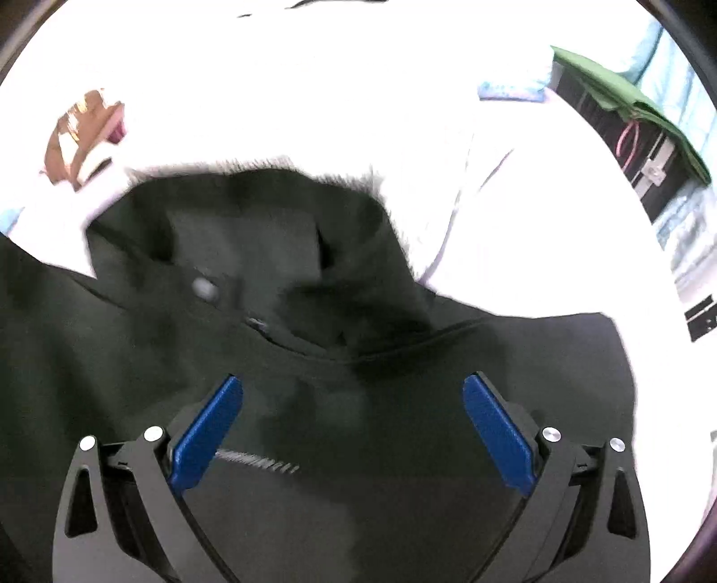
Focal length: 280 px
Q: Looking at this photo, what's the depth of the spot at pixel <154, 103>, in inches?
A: Approx. 8.7 inches
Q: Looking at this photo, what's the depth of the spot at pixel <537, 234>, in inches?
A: Approx. 8.7 inches
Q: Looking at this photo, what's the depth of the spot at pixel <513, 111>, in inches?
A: Approx. 12.5 inches
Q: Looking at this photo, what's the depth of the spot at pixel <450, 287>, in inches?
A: Approx. 8.1 inches
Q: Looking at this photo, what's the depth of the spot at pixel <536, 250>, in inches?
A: Approx. 8.4 inches
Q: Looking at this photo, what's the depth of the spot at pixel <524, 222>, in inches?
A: Approx. 9.1 inches
